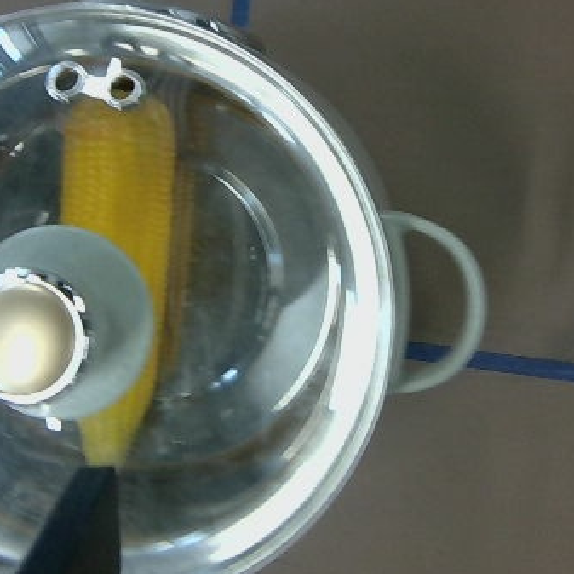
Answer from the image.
Vertical misalignment, gripper frame, to the corn: how much and which way?
It's 0.057 m up.

Which way should the end effector shift to line up with the corn, left or right?
From what I can see, left.

Estimate the straight-line distance from the gripper tips to the lid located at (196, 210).
It's 0.191 m.

How much more forward travel do the fingers need to be level with the corn?
About 0.176 m.

